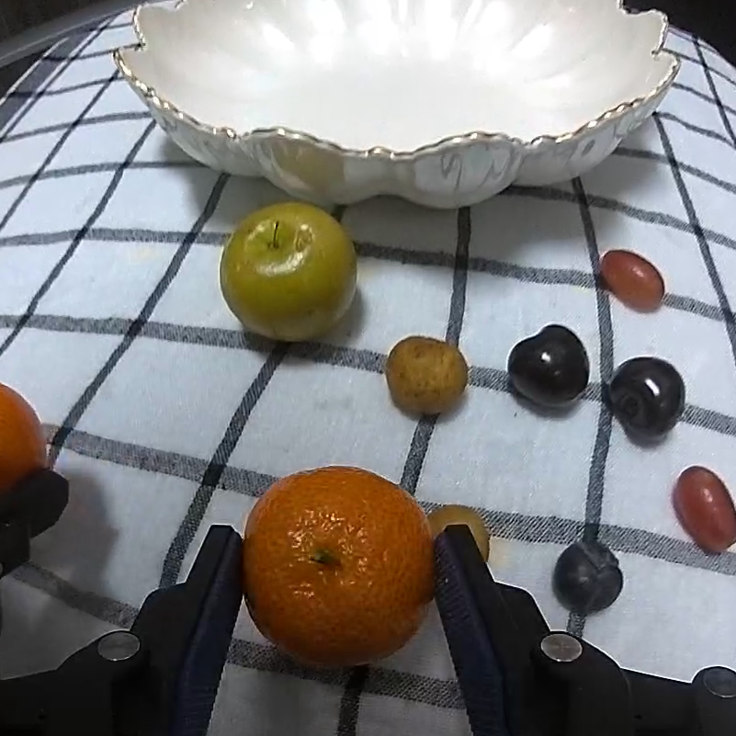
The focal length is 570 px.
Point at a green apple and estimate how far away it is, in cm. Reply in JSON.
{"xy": [286, 274], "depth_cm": 17.8}
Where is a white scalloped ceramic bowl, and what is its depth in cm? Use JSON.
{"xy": [363, 66], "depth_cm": 30.5}
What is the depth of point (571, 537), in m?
0.162
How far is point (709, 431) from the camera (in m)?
0.173
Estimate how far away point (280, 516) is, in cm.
11.5
